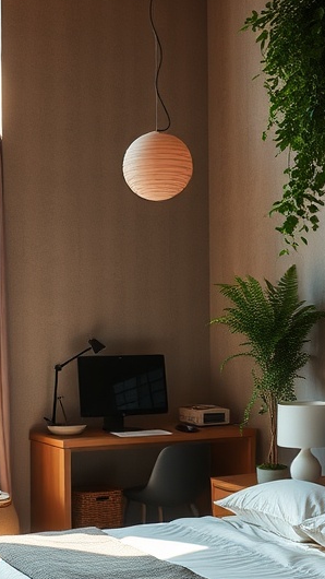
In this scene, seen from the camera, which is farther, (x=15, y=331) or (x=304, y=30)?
(x=15, y=331)

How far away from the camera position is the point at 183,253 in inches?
228

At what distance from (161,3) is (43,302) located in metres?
1.81

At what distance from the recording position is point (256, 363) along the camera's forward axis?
533 centimetres

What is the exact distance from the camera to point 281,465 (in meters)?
4.68

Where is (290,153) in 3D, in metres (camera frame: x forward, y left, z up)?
(5.09, -0.63, 0.67)

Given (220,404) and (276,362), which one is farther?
(220,404)

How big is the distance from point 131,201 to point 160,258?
0.36 m

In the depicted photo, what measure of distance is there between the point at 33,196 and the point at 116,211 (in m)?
0.49

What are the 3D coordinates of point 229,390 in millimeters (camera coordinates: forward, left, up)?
(5679, -374, -563)

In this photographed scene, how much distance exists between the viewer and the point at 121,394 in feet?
17.6

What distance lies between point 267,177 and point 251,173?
166 mm

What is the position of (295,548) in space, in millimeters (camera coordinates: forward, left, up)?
(3576, -469, -916)

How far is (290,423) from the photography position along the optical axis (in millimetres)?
4322

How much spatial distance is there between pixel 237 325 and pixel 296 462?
2.67ft

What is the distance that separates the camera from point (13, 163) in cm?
534

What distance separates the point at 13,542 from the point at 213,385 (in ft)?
7.73

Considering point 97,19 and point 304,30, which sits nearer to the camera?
point 304,30

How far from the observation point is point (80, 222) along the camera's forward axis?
216 inches

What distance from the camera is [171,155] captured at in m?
4.68

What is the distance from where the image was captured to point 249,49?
5.51 metres
